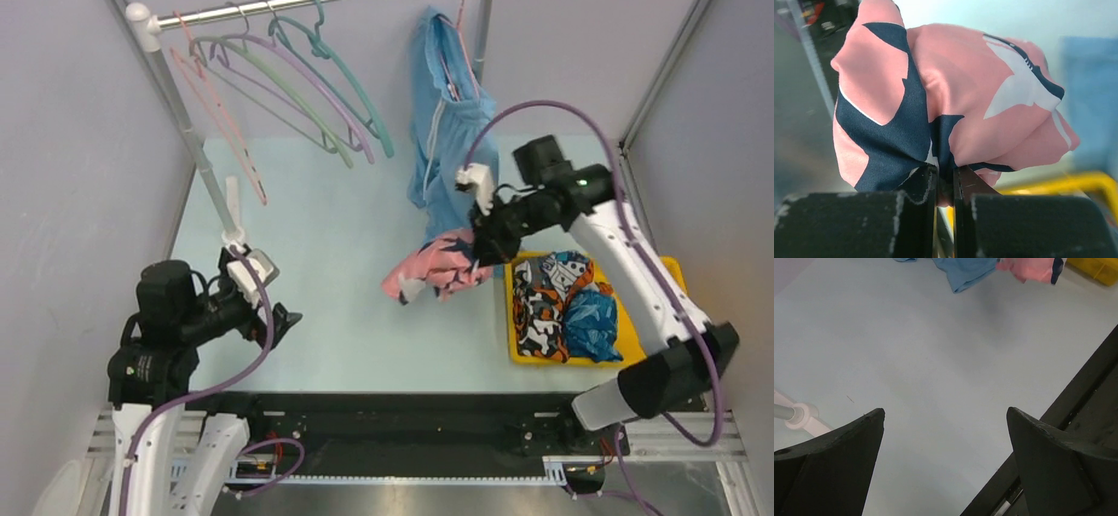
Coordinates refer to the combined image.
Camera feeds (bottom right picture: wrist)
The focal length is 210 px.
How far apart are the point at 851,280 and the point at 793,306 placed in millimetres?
165

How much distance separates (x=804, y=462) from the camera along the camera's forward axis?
0.068 metres

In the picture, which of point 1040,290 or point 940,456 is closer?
point 940,456

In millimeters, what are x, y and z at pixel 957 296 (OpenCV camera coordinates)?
(21, -210, 476)

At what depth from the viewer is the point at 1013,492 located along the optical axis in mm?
360

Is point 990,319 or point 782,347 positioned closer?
point 990,319

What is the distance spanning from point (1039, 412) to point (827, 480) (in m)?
0.376

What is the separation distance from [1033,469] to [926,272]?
0.523 metres

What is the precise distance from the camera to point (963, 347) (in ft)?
1.448

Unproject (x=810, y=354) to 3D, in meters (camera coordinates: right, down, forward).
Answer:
(-0.321, -0.081, 0.488)

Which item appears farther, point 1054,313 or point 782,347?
point 782,347

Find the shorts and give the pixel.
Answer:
(1032,268)

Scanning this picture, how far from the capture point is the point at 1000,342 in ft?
1.424

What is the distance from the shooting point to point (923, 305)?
1.579ft

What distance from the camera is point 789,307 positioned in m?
0.536

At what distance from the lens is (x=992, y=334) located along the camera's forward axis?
441 millimetres

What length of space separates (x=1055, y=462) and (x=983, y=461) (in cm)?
31.3

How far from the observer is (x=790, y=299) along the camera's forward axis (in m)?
0.543
